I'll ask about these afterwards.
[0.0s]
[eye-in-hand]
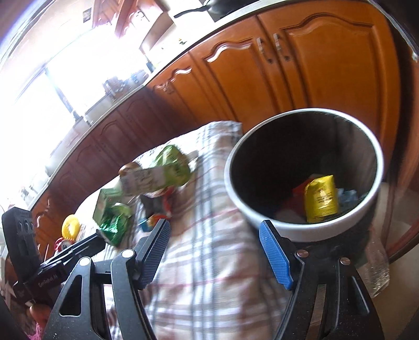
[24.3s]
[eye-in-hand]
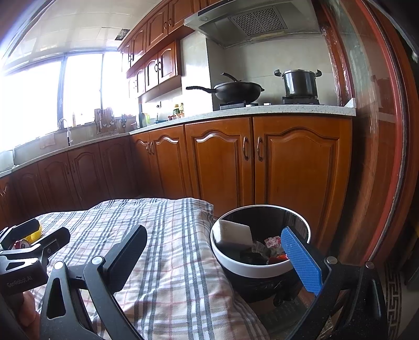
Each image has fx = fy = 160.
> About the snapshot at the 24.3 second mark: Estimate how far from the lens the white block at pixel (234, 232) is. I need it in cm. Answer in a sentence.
In camera coordinates, the white block at pixel (234, 232) has a depth of 29.9 centimeters.
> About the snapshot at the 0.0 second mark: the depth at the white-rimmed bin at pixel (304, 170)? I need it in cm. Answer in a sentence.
The camera's distance to the white-rimmed bin at pixel (304, 170) comes out to 26.1 centimeters.
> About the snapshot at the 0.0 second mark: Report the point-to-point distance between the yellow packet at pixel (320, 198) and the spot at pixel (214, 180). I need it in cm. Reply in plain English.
Straight-line distance, the yellow packet at pixel (320, 198) to the spot at pixel (214, 180): 14.6 centimeters.
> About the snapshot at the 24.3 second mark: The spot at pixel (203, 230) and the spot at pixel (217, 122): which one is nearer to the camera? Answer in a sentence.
In the depth comparison of the spot at pixel (203, 230) and the spot at pixel (217, 122), the closer one is the spot at pixel (203, 230).
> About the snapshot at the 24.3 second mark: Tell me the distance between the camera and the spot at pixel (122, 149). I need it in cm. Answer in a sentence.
The distance between the lens and the spot at pixel (122, 149) is 148.3 centimeters.
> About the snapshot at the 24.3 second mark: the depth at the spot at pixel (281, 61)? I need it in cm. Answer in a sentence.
The spot at pixel (281, 61) lies at roughly 91.6 centimeters from the camera.
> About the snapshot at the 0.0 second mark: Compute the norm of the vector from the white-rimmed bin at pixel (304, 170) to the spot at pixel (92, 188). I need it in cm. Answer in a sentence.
The real-world distance between the white-rimmed bin at pixel (304, 170) and the spot at pixel (92, 188) is approximately 173.9 centimeters.
